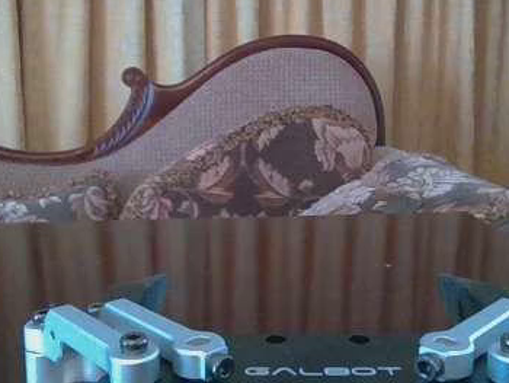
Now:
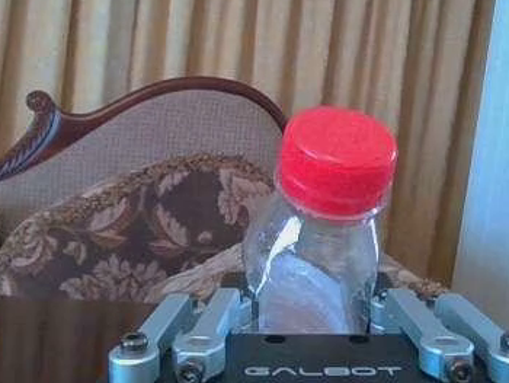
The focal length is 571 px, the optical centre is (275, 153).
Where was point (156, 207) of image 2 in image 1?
[257, 161]
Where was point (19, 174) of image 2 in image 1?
[124, 147]
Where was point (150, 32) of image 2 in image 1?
[221, 2]
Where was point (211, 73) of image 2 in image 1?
[286, 33]
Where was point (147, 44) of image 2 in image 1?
[219, 14]
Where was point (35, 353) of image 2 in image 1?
[233, 250]
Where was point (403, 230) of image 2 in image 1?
[488, 169]
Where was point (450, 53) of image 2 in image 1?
out of view
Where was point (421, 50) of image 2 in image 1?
out of view
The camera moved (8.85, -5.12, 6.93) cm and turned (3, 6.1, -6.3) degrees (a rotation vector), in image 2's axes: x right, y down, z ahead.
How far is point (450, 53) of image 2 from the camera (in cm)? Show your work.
In image 1: out of view, so can't triangulate
Estimated depth ≈ 255.3 cm
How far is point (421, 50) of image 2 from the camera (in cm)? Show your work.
In image 1: out of view, so can't triangulate
Estimated depth ≈ 253.2 cm
